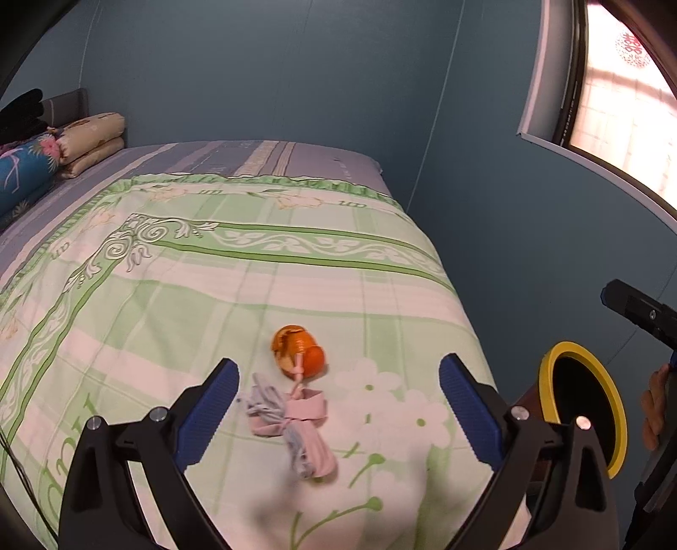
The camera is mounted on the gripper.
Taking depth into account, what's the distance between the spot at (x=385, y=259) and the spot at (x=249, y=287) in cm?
Just about 22.1 centimetres.
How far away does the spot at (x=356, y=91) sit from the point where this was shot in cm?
117.2 centimetres from the camera.
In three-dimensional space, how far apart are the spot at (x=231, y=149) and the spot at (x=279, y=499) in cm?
It's about 139.5 centimetres.
